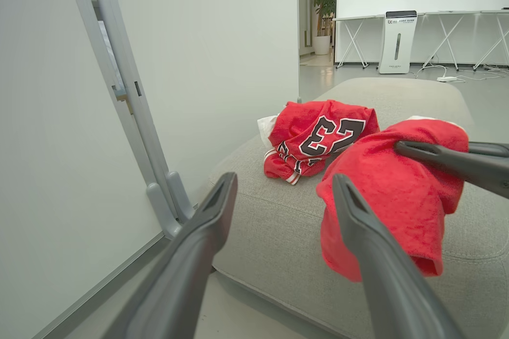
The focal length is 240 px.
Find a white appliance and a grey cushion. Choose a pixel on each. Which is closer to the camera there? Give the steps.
White appliance: at (399, 28), depth ≈ 249.8 cm
Grey cushion: at (270, 258), depth ≈ 39.7 cm
Depths: 39.7 < 249.8
Answer: grey cushion
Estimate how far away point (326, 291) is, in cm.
36.2
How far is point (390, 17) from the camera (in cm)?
249.1
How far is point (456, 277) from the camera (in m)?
0.278
